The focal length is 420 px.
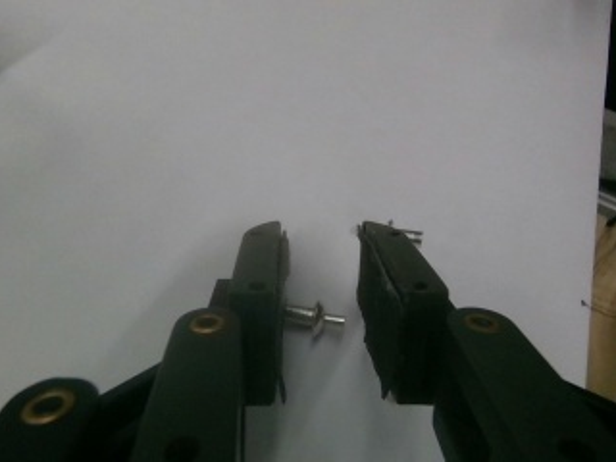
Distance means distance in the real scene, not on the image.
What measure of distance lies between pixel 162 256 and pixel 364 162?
75mm

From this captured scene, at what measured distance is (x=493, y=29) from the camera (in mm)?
216

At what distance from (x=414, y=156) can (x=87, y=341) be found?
0.12 metres

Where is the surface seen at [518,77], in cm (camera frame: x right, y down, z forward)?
(9.6, -7.0, 19.7)

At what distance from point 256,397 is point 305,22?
16.8cm

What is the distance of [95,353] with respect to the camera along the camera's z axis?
95 mm

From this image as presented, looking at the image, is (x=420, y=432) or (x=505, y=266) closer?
(x=420, y=432)

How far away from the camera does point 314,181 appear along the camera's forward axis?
0.14 m

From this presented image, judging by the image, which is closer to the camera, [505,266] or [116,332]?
[116,332]

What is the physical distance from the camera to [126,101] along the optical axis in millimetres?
139

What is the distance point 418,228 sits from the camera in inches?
5.37

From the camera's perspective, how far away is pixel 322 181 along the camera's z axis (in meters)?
0.14

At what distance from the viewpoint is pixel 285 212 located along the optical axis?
0.421 ft

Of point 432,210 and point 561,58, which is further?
point 561,58

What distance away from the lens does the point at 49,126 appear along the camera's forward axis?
0.13 metres

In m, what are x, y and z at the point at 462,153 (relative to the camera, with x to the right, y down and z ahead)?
(0.058, -0.029, 0.161)

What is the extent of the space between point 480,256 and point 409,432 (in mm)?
60
